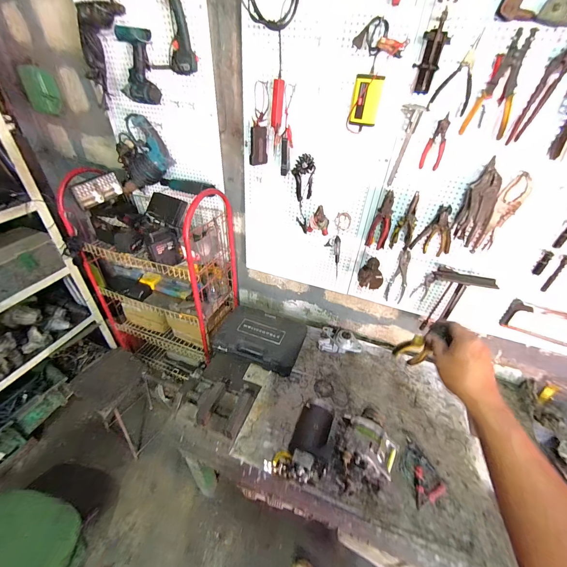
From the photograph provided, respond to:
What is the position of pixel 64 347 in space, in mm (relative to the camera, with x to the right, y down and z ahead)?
(-1124, 329, 1425)

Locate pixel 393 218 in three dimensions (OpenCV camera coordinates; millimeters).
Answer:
(392, -232, 989)

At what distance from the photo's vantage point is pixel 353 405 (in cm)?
111.0

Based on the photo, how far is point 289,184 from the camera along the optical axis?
1.07 m

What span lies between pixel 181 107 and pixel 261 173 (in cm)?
36.5

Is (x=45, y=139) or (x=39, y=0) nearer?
(x=39, y=0)

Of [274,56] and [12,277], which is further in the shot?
[12,277]

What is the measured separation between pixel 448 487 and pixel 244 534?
87.1 cm

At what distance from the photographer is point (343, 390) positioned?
1156 mm

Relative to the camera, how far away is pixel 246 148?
1050 millimetres

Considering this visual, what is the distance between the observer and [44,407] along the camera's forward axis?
130.5cm

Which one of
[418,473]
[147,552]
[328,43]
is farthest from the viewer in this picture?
[147,552]

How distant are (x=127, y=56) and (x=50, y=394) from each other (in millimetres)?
1469

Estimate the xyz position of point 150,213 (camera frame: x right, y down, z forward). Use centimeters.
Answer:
(-54.0, -28.4, 112.9)

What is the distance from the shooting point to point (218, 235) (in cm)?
124.3

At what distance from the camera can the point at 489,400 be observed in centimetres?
39.0

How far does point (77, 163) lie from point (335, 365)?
1.62m

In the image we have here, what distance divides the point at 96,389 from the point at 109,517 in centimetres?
61.7

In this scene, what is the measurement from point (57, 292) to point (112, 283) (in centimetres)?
24.7

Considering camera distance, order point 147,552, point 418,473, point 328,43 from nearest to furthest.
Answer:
point 328,43 < point 418,473 < point 147,552

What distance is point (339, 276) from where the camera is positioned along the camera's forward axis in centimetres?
122.1

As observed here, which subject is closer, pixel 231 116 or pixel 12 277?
pixel 231 116

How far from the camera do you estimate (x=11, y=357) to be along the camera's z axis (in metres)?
1.21
